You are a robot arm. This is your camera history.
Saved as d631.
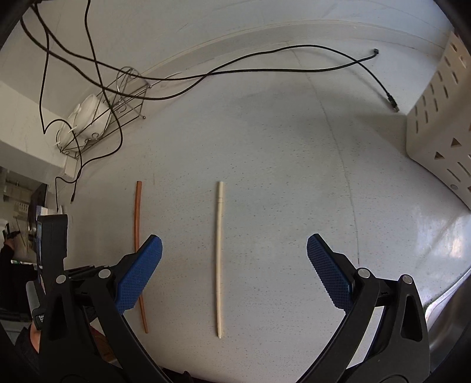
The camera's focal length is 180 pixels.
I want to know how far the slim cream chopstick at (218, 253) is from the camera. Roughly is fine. Approx. 8 inches
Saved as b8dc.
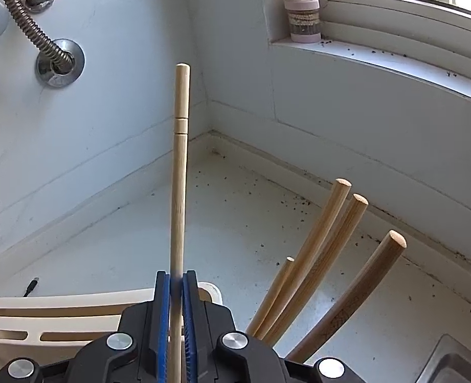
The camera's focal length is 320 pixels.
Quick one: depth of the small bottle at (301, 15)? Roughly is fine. Approx. 13 inches
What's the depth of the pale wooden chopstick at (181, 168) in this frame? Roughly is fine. Approx. 4 inches
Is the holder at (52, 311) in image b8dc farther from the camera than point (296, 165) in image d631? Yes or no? No
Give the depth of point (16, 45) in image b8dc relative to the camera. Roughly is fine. Approx. 11 inches
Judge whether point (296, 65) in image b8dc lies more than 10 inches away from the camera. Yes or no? Yes
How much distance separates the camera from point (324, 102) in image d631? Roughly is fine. Approx. 8 inches
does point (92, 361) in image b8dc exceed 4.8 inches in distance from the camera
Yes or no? No
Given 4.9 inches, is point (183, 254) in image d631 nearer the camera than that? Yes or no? No
